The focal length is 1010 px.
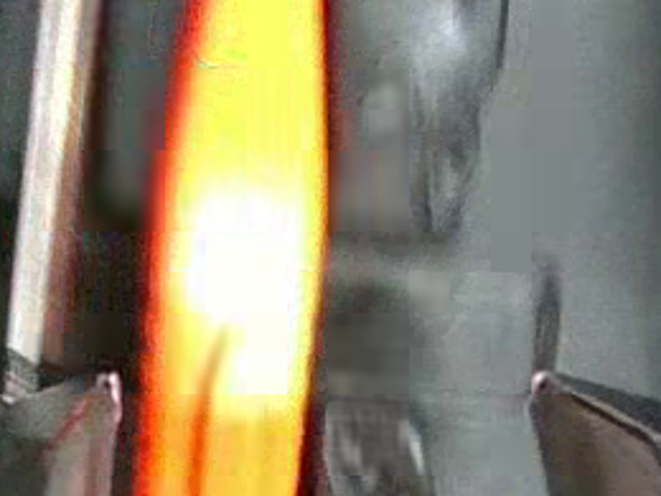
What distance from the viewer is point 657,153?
0.404 feet

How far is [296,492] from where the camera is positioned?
0.320 ft

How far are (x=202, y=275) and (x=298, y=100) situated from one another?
0.065ft

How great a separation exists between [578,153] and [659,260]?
1.6 cm

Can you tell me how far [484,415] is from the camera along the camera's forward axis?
107mm

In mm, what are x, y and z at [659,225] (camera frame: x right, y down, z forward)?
(38, -2, 121)

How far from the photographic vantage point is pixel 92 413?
102 mm

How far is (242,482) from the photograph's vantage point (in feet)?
0.30

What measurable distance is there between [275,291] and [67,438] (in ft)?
0.11

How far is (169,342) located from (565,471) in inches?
2.24

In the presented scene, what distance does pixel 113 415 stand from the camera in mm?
103

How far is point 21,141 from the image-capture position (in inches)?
4.14

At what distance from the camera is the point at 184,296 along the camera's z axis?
0.09 meters

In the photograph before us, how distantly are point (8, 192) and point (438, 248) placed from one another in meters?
0.05

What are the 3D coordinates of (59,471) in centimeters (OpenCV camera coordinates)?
(-3.0, 2.5, 10.8)

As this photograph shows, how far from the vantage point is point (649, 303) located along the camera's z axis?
0.12 m

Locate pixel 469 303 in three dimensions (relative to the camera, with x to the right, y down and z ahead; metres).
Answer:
(0.015, 0.006, 0.110)
